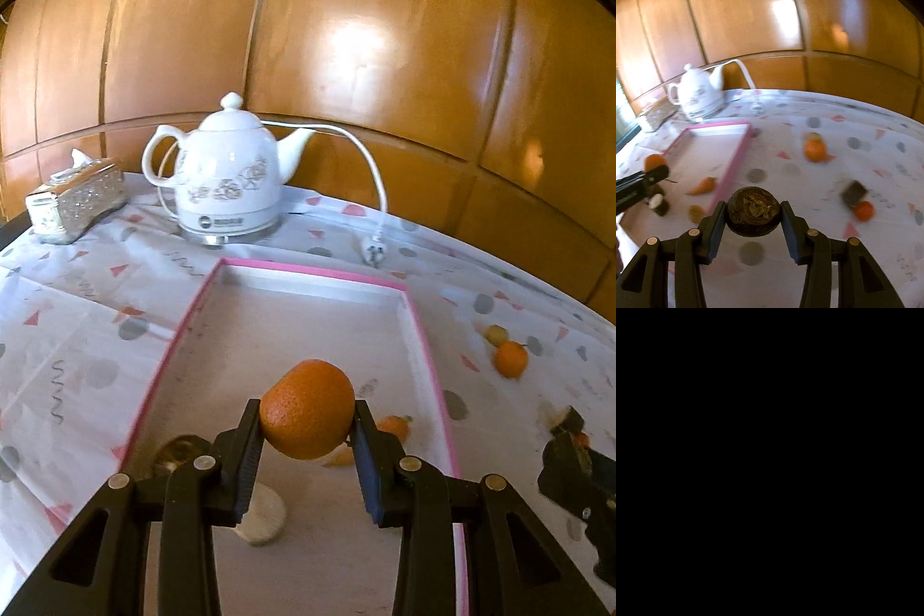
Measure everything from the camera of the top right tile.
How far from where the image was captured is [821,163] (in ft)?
0.790

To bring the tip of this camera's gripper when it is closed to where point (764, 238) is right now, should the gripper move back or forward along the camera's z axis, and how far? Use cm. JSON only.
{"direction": "forward", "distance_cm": 3.0}

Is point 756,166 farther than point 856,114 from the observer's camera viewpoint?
No

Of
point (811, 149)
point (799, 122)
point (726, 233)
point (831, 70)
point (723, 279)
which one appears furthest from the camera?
point (831, 70)

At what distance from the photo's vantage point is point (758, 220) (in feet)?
0.317

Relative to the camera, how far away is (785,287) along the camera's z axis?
10.7 cm

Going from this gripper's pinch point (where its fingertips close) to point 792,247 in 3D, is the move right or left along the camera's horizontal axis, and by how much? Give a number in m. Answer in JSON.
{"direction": "right", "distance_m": 0.029}

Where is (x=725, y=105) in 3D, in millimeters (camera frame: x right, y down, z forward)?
(-153, -174, 475)

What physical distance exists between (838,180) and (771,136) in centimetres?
15.8

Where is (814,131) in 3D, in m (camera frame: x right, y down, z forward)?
(0.098, -0.050, 0.305)

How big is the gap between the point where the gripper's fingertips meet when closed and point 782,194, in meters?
0.084

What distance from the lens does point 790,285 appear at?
108 millimetres

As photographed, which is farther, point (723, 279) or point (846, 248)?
point (723, 279)

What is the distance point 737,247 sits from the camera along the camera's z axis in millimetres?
147

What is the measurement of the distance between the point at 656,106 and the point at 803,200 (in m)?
0.657

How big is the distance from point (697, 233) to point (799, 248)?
0.057m

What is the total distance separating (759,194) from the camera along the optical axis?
0.364 ft

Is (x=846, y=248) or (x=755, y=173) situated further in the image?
(x=755, y=173)

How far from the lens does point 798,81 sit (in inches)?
16.49

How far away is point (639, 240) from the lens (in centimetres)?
13.8

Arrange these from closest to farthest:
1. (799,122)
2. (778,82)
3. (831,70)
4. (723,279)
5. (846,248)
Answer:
(846,248), (723,279), (799,122), (831,70), (778,82)

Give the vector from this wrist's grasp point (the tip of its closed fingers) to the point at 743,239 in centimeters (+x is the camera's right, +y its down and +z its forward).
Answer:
(-1.6, 5.8, 3.0)

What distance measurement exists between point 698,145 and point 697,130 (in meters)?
0.050

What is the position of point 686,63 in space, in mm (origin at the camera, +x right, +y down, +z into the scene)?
(-348, -412, 476)

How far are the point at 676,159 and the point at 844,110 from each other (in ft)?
1.482

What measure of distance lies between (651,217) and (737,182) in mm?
174

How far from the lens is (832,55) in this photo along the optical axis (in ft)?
1.053
